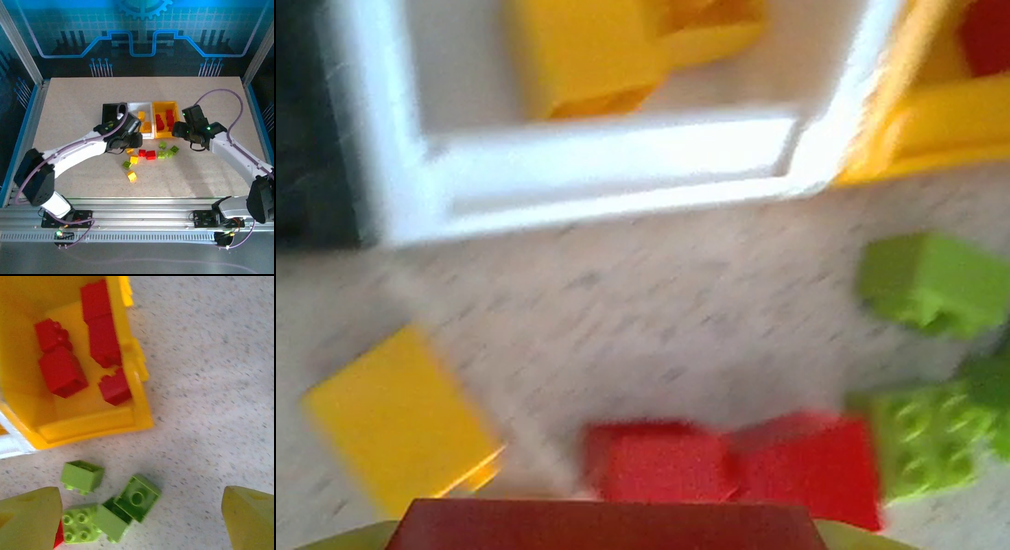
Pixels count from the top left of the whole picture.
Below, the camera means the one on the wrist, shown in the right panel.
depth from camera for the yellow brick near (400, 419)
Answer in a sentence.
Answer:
It's about 169 millimeters away.
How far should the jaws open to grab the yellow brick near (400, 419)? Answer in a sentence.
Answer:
That'd be about 32 millimeters.
